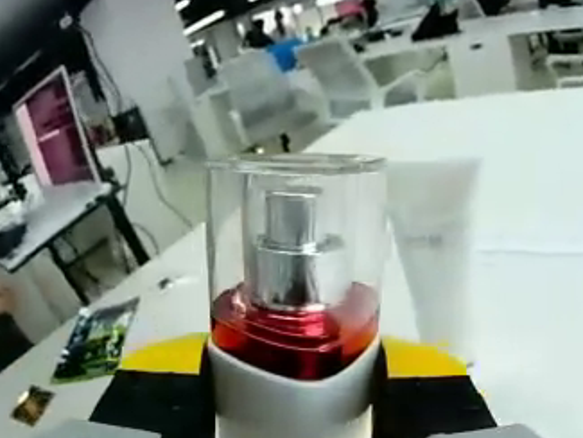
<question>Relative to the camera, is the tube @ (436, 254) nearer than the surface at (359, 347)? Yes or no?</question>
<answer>no</answer>
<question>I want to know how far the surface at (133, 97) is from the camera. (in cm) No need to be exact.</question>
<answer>The camera is separated from the surface at (133, 97) by 413 cm.</answer>
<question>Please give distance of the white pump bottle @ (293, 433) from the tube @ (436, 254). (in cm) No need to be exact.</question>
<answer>From the white pump bottle @ (293, 433) to the tube @ (436, 254) it is 14 cm.</answer>
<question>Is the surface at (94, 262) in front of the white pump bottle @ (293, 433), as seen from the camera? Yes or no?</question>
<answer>no</answer>
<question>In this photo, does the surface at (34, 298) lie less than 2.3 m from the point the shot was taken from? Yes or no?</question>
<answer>yes</answer>
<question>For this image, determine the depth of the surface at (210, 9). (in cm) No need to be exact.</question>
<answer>From the lens, the surface at (210, 9) is about 447 cm away.</answer>
